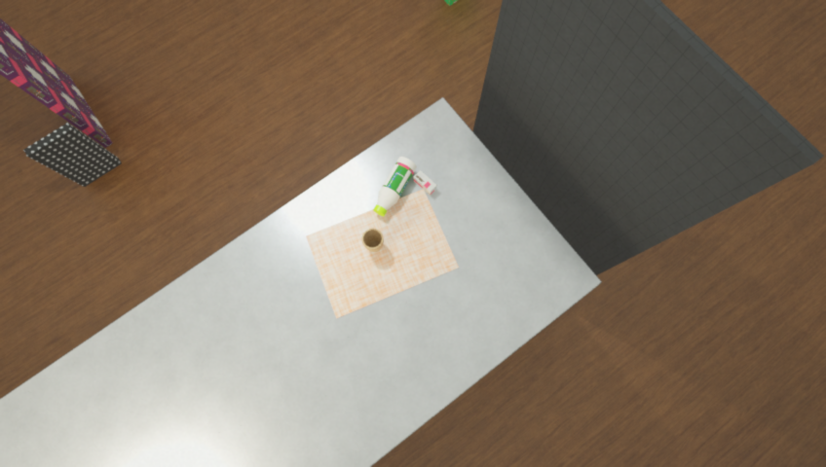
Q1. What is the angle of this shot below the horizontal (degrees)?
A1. 75°

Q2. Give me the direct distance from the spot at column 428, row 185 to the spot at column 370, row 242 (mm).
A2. 186 millimetres

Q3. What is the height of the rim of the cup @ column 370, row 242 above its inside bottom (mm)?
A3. 64 millimetres

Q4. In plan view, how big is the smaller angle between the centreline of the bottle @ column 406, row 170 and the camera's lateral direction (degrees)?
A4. 62°

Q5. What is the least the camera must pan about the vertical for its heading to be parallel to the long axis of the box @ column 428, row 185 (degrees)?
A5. 43°

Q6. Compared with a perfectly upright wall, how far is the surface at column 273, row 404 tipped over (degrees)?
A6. 90°

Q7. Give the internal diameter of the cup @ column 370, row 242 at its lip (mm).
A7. 40 millimetres

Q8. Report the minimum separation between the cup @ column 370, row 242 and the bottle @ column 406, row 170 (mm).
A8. 47 millimetres

